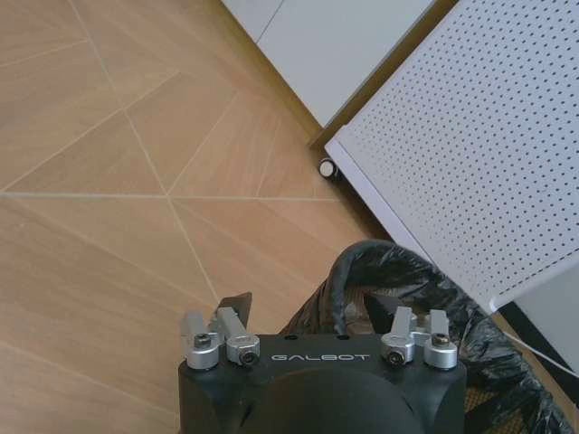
How far back from the lens is the spot at pixel (47, 48)?
0.612 metres

Which of the two, the spot at pixel (77, 58) or the spot at pixel (163, 39), is further from the camera?
The spot at pixel (163, 39)

What is the depth value of the spot at pixel (363, 197)?
0.924 metres

What depth would a depth sensor at the camera report for the spot at pixel (68, 339)?
0.344 metres

Report the point-to-point distance between the spot at pixel (68, 339) and the spot at pixel (47, 48).
0.536 metres

How far does the spot at pixel (381, 136) lie from the point of view of this shot?
0.893 metres

How far back from the lens is the spot at pixel (467, 260)?
0.777 metres

